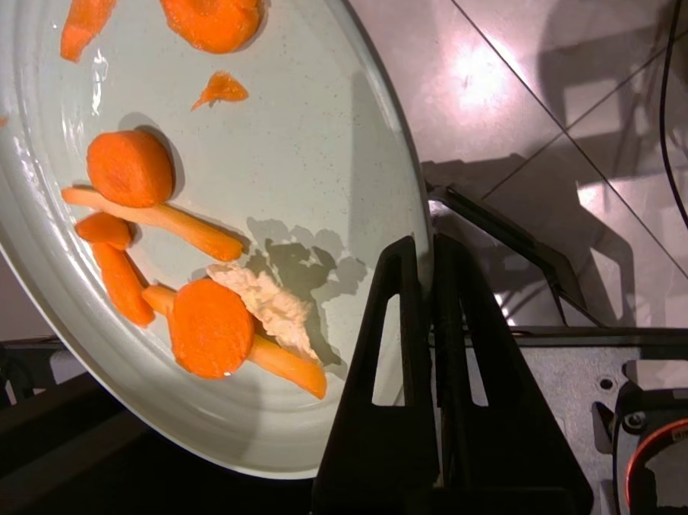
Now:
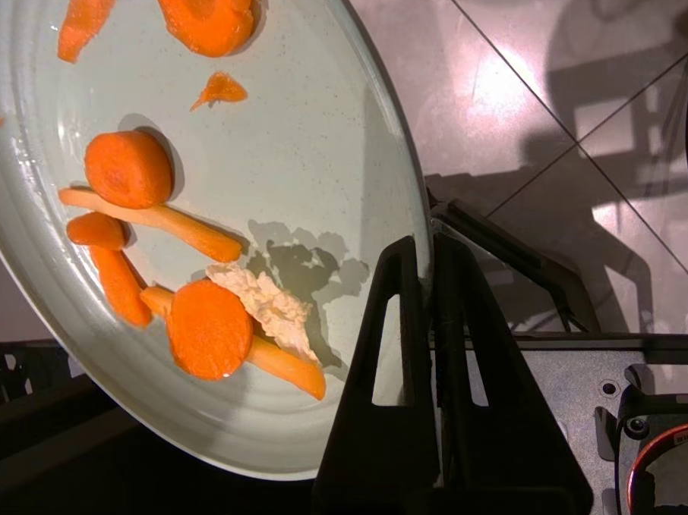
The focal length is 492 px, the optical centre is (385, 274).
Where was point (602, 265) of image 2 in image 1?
[588, 247]
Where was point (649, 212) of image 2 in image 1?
[632, 196]
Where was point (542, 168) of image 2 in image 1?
[531, 155]
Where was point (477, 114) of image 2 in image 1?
[469, 103]
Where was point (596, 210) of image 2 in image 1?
[582, 194]
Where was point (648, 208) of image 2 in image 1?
[631, 191]
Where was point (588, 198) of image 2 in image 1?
[575, 182]
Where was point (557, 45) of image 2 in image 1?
[547, 37]
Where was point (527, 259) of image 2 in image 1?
[521, 239]
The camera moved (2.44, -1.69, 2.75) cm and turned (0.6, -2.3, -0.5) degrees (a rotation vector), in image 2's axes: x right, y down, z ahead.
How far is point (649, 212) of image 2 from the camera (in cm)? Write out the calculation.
In image 1: (632, 196)
Lens distortion: small
Corrected for the turn = (632, 196) rotated by (-0.6, 2.3, 0.5) degrees = (657, 202)
Disparity in y = 202 - 212 = -10 px
Pixels from centre = 202 - 274 = -72 px
Depth = (focal length * move down - pixels from centre * move ahead) / disparity = (492 * (-1.69) - (-72) * 2.75) / (-10) = (-831.48 - (-198)) / (-10) = -633.48 / (-10) = 63.3 cm
